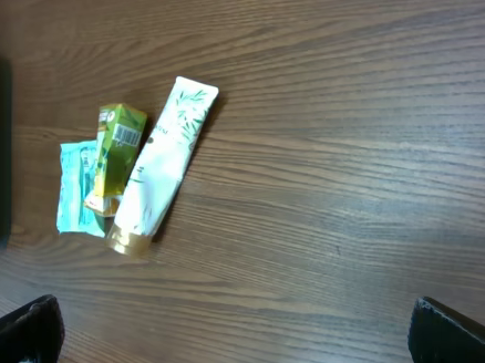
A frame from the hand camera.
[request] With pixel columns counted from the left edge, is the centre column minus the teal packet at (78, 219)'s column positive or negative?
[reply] positive
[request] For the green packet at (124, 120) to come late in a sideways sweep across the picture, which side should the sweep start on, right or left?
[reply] right
